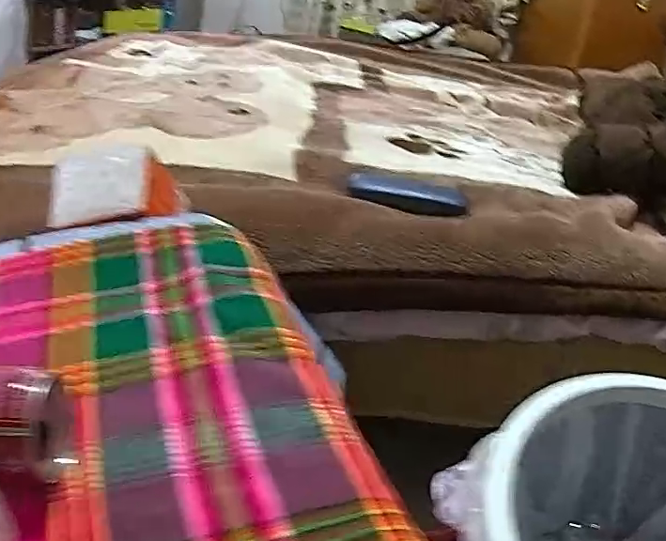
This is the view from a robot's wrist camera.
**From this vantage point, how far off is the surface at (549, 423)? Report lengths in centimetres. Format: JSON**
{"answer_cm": 29.8}

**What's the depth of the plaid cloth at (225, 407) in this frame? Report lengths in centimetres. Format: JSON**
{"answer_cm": 27.8}

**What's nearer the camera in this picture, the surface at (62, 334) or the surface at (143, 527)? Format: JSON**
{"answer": "surface at (143, 527)"}

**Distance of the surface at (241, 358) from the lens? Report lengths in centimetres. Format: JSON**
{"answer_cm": 31.2}

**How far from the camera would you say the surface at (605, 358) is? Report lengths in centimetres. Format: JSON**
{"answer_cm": 61.1}

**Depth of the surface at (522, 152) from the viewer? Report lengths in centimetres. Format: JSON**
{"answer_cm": 104.1}

